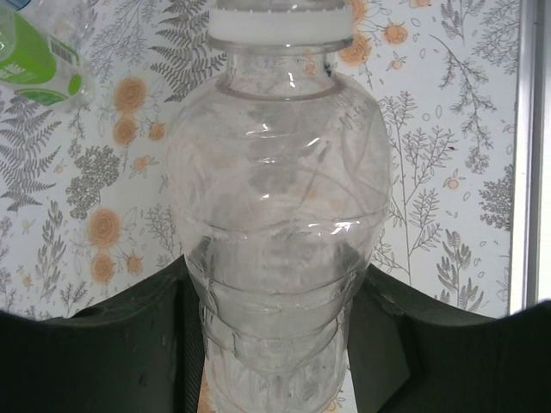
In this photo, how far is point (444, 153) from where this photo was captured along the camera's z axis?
285mm

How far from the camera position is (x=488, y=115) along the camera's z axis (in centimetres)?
28.0

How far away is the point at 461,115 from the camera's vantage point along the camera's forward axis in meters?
0.285

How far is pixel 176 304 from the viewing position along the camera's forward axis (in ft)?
0.316

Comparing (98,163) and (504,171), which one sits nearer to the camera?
(504,171)

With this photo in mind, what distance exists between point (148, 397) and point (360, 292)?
0.206 ft

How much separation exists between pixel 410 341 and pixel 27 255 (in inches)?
17.10

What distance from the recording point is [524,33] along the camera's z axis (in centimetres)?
28.1

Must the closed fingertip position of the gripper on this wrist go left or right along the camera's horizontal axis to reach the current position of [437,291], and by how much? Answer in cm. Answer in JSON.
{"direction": "right", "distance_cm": 13.4}

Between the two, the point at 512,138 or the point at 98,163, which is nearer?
the point at 512,138

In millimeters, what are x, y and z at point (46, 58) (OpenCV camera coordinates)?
(-211, -140, 313)

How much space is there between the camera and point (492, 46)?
286mm

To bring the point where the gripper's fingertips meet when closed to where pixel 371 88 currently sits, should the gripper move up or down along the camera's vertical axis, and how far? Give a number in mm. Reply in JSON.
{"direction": "up", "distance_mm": 127}

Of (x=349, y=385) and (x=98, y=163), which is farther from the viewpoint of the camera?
(x=98, y=163)

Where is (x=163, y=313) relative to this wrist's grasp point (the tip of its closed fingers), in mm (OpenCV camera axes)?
(-29, 9, -63)

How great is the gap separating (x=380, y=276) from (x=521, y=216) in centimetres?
23.6

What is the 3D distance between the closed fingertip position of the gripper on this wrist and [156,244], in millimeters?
224

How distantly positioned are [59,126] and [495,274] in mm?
462

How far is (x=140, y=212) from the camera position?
1.138 feet

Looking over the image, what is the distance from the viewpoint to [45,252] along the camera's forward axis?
369 millimetres

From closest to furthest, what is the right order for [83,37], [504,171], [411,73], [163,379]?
[163,379] < [504,171] < [411,73] < [83,37]

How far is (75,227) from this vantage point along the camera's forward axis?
0.363 m

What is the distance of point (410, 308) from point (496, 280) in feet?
0.799

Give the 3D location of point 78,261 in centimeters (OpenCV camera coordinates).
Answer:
(-20.7, 5.9, 35.7)

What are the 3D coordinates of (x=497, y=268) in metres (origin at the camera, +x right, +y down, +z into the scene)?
(0.180, 0.049, 0.267)

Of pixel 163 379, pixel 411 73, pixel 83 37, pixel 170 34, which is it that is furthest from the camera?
pixel 83 37

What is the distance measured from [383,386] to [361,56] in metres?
0.301
